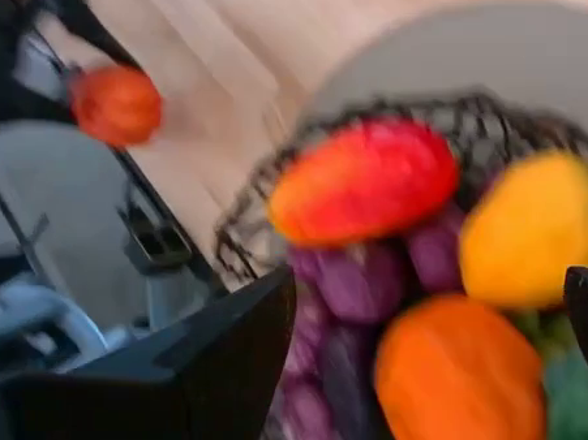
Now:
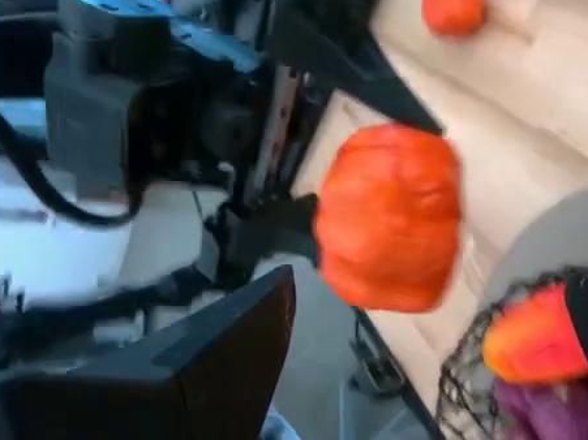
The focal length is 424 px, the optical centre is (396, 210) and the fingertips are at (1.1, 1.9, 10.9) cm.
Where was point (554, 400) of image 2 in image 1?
[349, 263]
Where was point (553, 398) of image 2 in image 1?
[348, 262]
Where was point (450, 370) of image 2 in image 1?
[231, 236]
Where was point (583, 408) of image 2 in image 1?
[381, 269]
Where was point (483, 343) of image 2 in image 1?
[269, 202]
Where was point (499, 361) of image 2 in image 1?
[286, 223]
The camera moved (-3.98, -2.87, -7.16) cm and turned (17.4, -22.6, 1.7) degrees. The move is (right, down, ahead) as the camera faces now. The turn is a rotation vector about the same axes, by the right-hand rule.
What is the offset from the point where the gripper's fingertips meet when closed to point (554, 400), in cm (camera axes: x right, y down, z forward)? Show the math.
In image 1: (349, 263)
Lens distortion: small, but the shift is too small to rely on once the turn is undone
Estimated depth ≈ 27.7 cm
Right of the camera = (x - centre x) × depth / focal length = (554 - 396) × 27.7 / 424 = 10.3 cm
Down from the camera = (y - centre y) × depth / focal length = (400 - 210) × 27.7 / 424 = 12.4 cm
Offset = (right, down, depth) - fingertips = (10.3, 12.4, 27.7) - (1.1, 1.9, 10.9) = (9.2, 10.5, 16.8) cm
Would closing now pinch that exact spot? no
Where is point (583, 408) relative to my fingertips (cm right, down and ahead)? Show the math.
In image 1: (381, 269)
Lens distortion: small, but the shift is too small to rely on once the turn is undone
Estimated depth ≈ 27.0 cm
Right of the camera = (x - centre x) × depth / focal length = (583 - 396) × 27.0 / 424 = 11.9 cm
Down from the camera = (y - centre y) × depth / focal length = (408 - 210) × 27.0 / 424 = 12.6 cm
Offset = (right, down, depth) - fingertips = (11.9, 12.6, 27.0) - (1.1, 1.9, 10.9) = (10.8, 10.7, 16.1) cm
Would closing now pinch that exact spot? no
